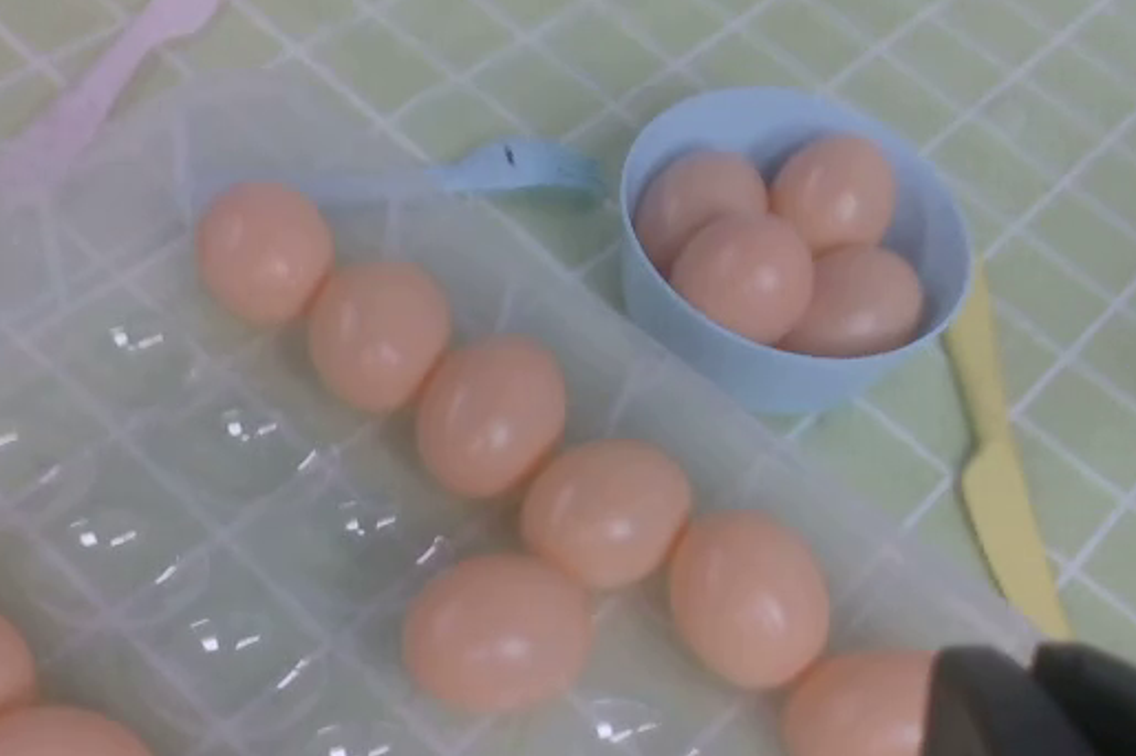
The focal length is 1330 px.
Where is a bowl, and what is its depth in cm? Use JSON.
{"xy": [762, 122], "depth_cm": 48.1}
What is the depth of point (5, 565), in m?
0.382
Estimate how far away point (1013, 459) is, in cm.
45.7
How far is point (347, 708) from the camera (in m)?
0.373
